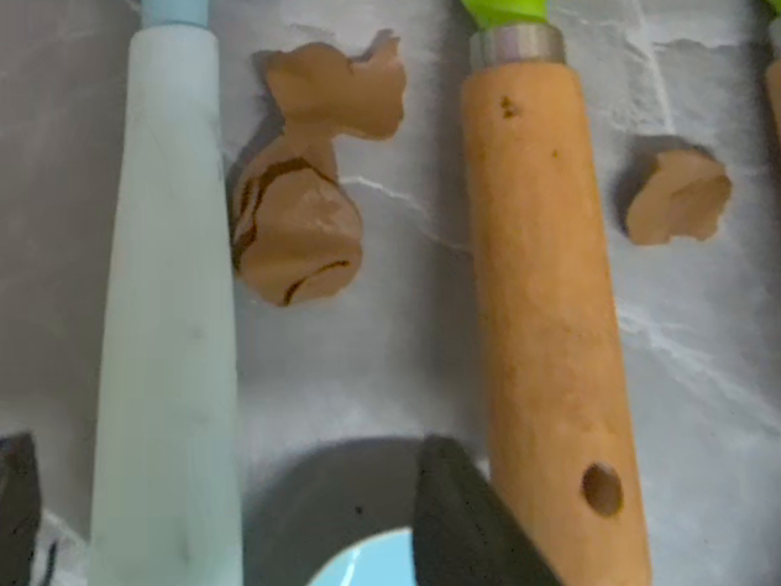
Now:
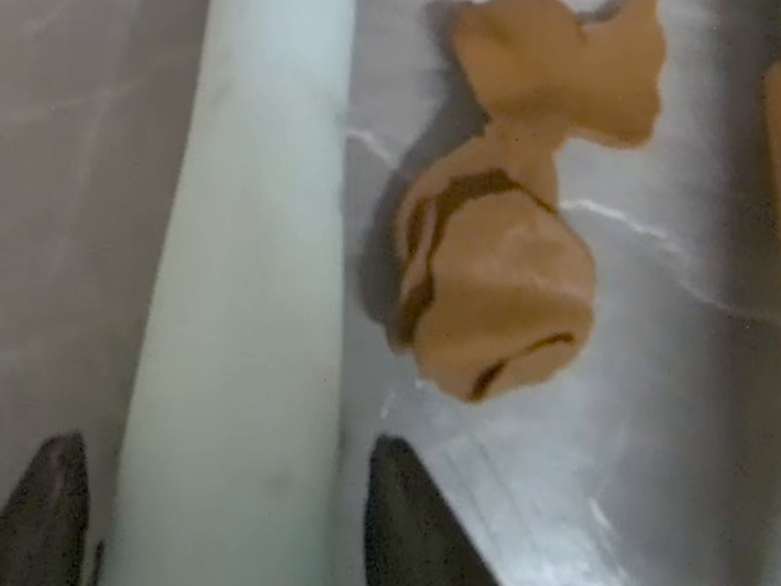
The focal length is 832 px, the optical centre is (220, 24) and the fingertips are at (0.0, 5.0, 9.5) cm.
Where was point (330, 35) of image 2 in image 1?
[206, 78]
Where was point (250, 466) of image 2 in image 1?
[181, 324]
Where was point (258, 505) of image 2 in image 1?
[188, 345]
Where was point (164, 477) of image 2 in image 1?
[129, 334]
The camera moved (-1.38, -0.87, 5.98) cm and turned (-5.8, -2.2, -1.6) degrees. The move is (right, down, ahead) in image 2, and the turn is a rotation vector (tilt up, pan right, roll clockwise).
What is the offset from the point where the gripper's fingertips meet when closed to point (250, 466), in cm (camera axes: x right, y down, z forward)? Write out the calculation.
Same point in image 1: (181, 324)
Lens distortion: small
Corrected for the turn = (181, 324) rotated by (5.8, 2.2, 1.6) degrees = (207, 231)
Shift in y = 231 − 466 = -235 px
Pixels from centre = 231 − 24 = 207 px
Depth = (focal length × move down − pixels from centre × move ahead) ÷ shift = (832 × (-0.87) − 207 × 5.98) ÷ (-235) = (-723.84 − 1237.86) ÷ (-235) = -1961.7 ÷ (-235) = 8.3 cm
Right of the camera ≈ 0.3 cm
Down from the camera ≈ 4.1 cm
Offset = (right, down, depth) − fingertips = (0.3, 4.1, 8.3) − (0.0, 5.0, 9.5) = (0.3, -0.9, -1.2) cm
Between the fingers? maybe
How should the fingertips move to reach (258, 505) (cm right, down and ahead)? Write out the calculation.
Same point in image 1: (188, 345)
Lens distortion: small
Corrected for the turn = (188, 345) rotated by (5.8, 2.2, 1.6) degrees = (213, 251)
Shift in y = 251 − 505 = -254 px
Pixels from centre = 251 − 24 = 227 px
Depth = (focal length × move down − pixels from centre × move ahead) ÷ shift = (832 × (-0.87) − 227 × 5.98) ÷ (-254) = (-723.84 − 1357.46) ÷ (-254) = -2081.3 ÷ (-254) = 8.2 cm
Right of the camera ≈ 0.4 cm
Down from the camera ≈ 4.4 cm
Offset = (right, down, depth) − fingertips = (0.4, 4.4, 8.2) − (0.0, 5.0, 9.5) = (0.4, -0.6, -1.3) cm
Between the fingers? maybe
